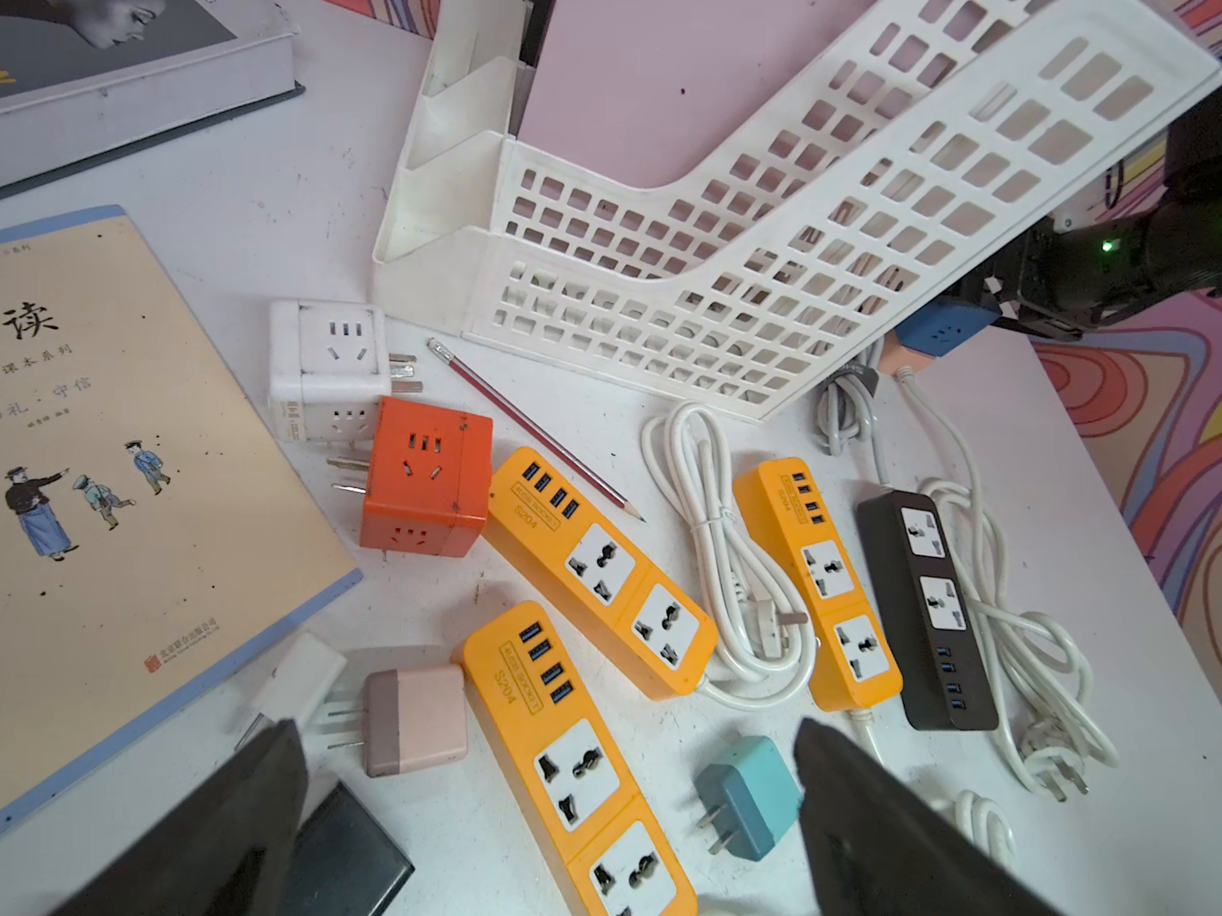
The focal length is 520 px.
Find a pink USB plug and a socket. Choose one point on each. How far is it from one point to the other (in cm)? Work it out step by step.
Pink USB plug: at (413, 700), depth: about 24.4 cm
Socket: at (548, 531), depth: about 29.8 cm
Difference in the image plane: about 9.3 cm
Depth difference = 29.8 - 24.4 = 5.4 cm
Distance = sqrt(difference in the image plane^2 + depth difference^2) = sqrt(9.3^2 + 5.4^2) = 10.8 cm
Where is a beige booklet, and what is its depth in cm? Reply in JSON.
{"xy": [75, 521], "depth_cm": 24.6}
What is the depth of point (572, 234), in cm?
38.5
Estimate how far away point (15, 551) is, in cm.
23.4
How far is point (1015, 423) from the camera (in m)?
0.572
